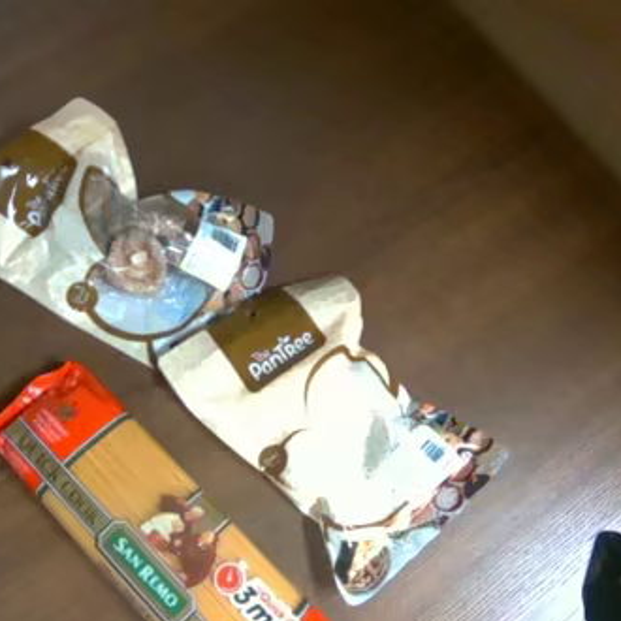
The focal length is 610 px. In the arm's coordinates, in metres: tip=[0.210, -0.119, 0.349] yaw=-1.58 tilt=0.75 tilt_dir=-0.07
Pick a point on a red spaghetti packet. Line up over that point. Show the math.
Red spaghetti packet: pixel (230, 614)
Going straight down, the gripper lands at: (261, 548)
Gap right in the picture ≈ -0.020 m
Gap up in the picture ≈ -0.041 m
Picture right, in the arm's axes = (cos(yaw), sin(yaw)) = (cos(-1.58), sin(-1.58)) = (-0.009, -1.000)
Picture up, in the arm's axes = (-sin(yaw), cos(yaw)) = (1.000, -0.009)
Move = gap right × picture right + gap up × picture up = -0.020 × (-0.009, -1.000) + (-0.041) × (1.000, -0.009) = (-0.041, 0.020) m
Goal = tip + move = (0.210, -0.119) + (-0.041, 0.020) = (0.169, -0.099) m
Length of the move = √((-0.041)² + 0.020²) = 0.046 m
Lined up to begin with (within 0.02 m)? 0.046 ≥ 0.02, so no
